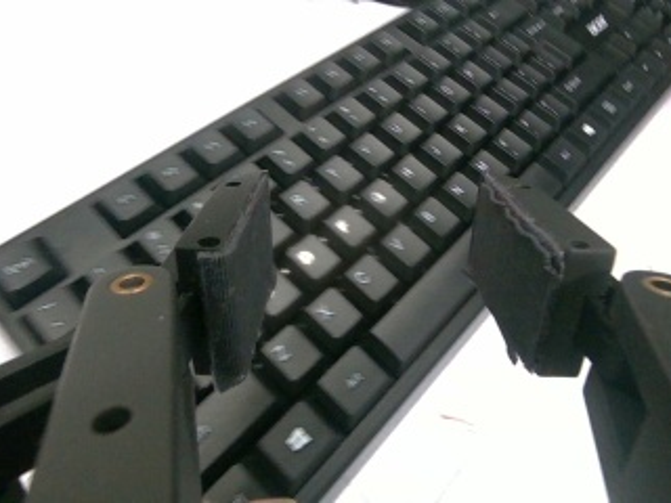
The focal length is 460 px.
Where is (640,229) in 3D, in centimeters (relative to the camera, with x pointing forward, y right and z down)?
(20.7, 14.1, -1.0)

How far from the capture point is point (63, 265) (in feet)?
0.48

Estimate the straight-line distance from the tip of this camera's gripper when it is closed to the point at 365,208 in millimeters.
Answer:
66

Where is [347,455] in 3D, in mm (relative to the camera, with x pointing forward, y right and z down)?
(133, 3, 60)

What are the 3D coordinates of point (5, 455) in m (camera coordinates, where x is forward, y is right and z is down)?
(0.064, -0.047, 0.029)

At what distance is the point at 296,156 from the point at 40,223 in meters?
0.09

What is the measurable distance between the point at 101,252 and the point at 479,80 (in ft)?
0.58

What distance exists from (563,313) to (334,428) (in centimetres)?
7.7

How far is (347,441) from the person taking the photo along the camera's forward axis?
0.439 ft

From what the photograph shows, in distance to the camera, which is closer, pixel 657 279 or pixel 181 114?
pixel 657 279

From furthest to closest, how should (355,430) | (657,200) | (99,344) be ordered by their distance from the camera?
(657,200) > (355,430) > (99,344)

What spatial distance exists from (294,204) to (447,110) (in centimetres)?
9.0

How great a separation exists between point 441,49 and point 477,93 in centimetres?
3.1

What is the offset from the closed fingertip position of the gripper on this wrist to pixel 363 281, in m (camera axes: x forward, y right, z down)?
(0.047, 0.003, 0.015)

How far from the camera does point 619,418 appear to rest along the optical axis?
0.07m

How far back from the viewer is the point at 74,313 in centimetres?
13.8

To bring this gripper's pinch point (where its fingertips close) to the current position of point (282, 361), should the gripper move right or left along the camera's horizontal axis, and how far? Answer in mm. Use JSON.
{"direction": "left", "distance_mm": 22}

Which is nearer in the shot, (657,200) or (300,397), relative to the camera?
(300,397)

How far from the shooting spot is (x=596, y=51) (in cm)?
24.6

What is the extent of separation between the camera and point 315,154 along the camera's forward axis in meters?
0.18

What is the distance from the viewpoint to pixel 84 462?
48mm

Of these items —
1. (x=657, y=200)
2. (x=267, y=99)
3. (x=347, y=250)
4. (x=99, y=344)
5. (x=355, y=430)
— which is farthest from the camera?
(x=657, y=200)

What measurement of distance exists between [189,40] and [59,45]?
0.201ft

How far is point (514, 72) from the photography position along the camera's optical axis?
8.90 inches

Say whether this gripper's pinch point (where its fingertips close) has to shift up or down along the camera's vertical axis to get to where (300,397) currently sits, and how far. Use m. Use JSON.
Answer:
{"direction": "down", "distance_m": 0.049}

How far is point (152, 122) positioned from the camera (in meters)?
0.20

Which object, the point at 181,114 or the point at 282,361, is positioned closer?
the point at 282,361
